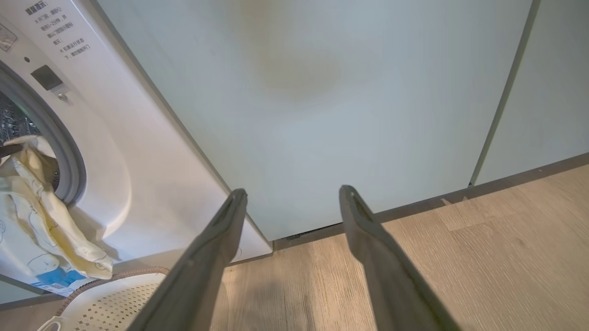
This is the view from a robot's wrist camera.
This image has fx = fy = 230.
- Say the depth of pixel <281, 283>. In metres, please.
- Somewhere near 0.488 m.
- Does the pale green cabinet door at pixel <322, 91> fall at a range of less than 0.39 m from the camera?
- Yes.
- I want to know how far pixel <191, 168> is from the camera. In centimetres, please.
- Approximately 31.3 cm.
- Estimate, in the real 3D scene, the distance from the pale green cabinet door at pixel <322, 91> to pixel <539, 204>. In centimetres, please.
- Approximately 55.4 cm.
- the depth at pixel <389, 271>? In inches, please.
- I'd estimate 2.7 in.
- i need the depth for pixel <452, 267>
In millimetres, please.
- Roughly 425 mm.
